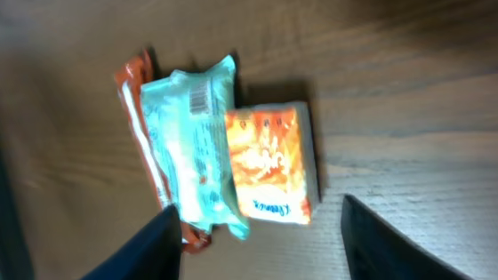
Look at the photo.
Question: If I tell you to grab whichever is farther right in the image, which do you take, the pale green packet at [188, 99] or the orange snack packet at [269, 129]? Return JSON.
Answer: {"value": "the orange snack packet"}

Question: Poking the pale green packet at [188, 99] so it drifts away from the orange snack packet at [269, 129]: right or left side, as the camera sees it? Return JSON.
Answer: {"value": "right"}

